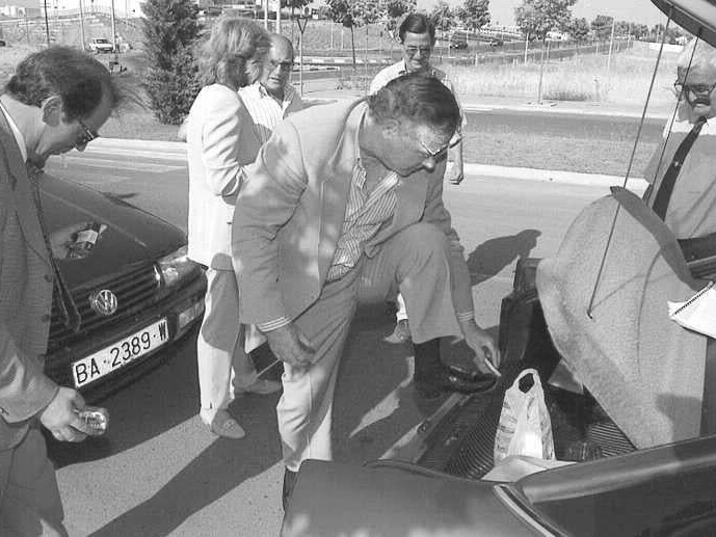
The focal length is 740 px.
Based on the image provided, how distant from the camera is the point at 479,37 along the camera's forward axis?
63911 millimetres

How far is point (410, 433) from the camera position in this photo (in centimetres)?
352

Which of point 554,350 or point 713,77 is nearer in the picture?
point 554,350

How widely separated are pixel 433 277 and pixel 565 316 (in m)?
0.52

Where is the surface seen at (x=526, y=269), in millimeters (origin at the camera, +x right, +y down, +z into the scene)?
(609, 4, 2699)

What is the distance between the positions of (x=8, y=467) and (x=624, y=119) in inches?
800

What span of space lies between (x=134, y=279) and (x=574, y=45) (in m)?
58.2

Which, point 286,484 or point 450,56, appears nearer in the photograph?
point 286,484

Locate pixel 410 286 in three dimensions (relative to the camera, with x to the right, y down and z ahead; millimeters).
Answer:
(180, 60, 2522)

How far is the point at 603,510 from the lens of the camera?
1408 millimetres

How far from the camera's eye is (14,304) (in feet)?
6.24

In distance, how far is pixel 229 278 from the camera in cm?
321

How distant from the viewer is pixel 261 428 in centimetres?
358

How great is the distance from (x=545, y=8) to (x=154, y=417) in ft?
80.4

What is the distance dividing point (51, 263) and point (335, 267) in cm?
88

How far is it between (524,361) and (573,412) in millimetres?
226

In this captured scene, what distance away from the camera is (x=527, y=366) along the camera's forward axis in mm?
2464

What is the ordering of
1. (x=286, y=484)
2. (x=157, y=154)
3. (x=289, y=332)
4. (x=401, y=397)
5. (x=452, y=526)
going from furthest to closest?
(x=157, y=154) → (x=401, y=397) → (x=286, y=484) → (x=289, y=332) → (x=452, y=526)

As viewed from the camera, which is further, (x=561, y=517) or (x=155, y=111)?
(x=155, y=111)

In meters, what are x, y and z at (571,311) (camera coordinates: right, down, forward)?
(0.60, 0.12, 2.11)

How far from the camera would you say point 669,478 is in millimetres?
1432

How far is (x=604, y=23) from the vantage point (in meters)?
24.3

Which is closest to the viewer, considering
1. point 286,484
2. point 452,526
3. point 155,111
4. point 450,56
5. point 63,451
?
point 452,526
